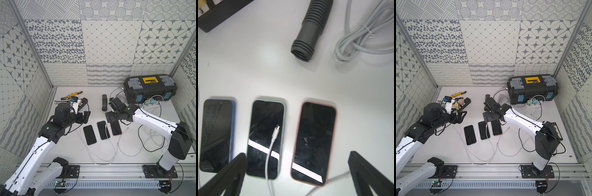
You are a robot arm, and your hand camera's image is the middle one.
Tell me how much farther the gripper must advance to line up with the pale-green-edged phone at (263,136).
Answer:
10.8 cm
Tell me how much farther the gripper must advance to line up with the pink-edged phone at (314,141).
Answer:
9.8 cm
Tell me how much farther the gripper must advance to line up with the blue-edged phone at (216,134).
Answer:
11.6 cm
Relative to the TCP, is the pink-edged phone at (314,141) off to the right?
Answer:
yep
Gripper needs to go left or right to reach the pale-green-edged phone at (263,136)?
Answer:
left
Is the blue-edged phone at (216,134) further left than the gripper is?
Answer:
yep
